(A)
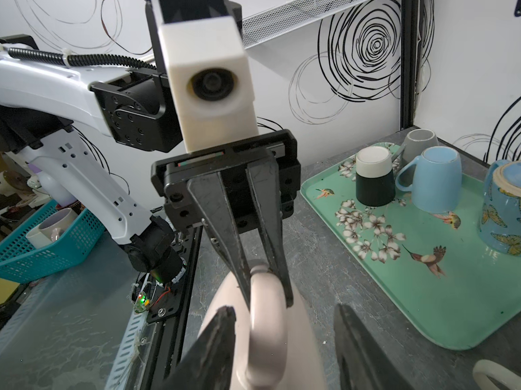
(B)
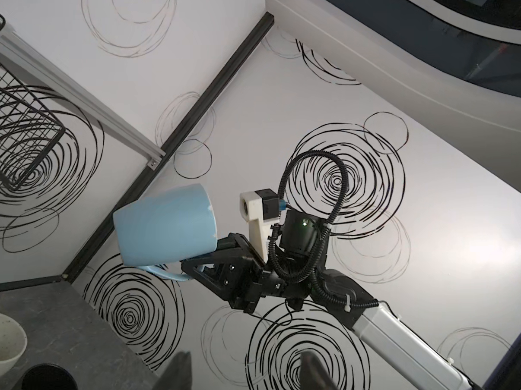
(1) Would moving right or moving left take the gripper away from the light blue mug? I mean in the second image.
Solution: Right.
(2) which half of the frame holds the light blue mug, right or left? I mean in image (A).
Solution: Right.
